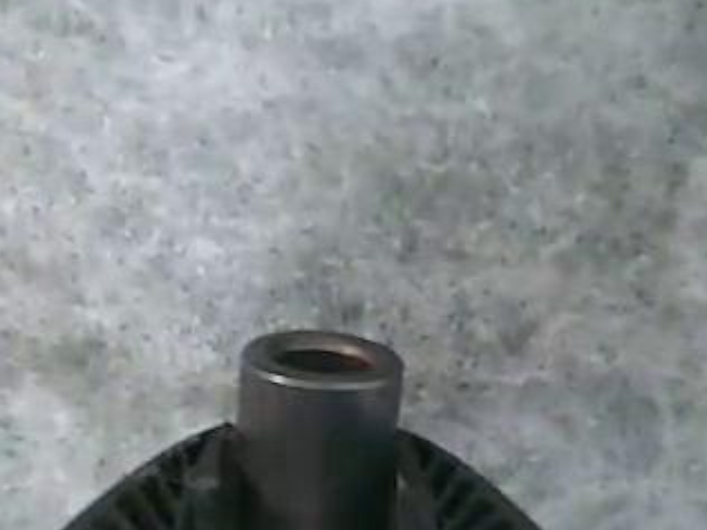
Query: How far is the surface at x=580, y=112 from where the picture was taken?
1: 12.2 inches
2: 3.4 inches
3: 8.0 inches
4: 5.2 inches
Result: 4
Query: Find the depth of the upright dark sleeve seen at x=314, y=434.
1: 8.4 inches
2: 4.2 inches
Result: 2
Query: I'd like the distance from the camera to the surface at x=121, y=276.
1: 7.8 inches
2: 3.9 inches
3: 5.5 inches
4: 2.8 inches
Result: 3
